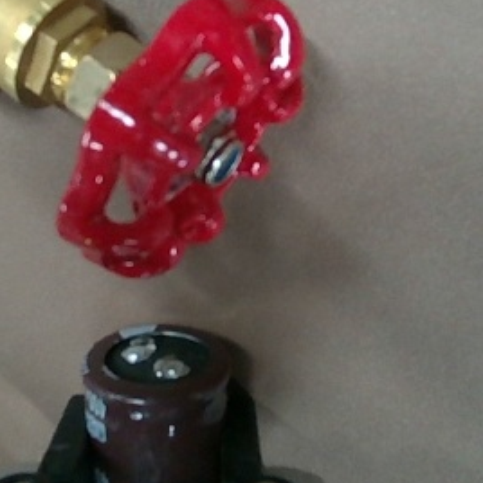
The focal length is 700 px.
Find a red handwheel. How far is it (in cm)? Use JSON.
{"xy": [175, 128], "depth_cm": 9.4}
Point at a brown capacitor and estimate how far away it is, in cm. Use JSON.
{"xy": [155, 379], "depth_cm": 13.5}
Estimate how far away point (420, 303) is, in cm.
14.2
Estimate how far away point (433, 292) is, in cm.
14.1
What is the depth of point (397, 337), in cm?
14.5
